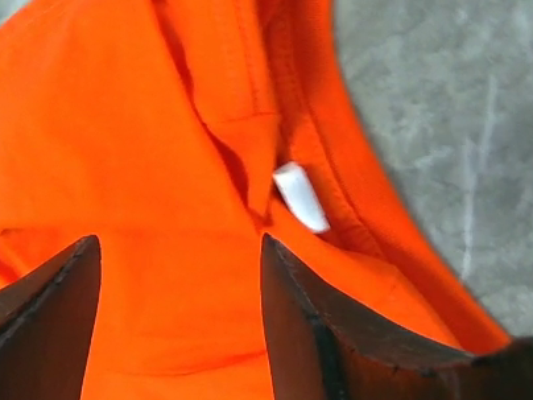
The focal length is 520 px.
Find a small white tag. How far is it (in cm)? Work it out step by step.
Position in the image: (301, 197)
Endpoints: (285, 165), (316, 233)
Span in the image = √((316 - 285)² + (233 - 165)²) = 75 px
True span ≈ 2.8 cm
Depth = focal length · true span / span in the image = 520 · 2.8 / 75 = 19.4 cm
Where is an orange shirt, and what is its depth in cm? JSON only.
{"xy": [94, 174], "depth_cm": 23.0}
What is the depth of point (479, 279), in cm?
18.9
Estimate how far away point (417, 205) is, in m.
0.193
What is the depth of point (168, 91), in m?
0.197
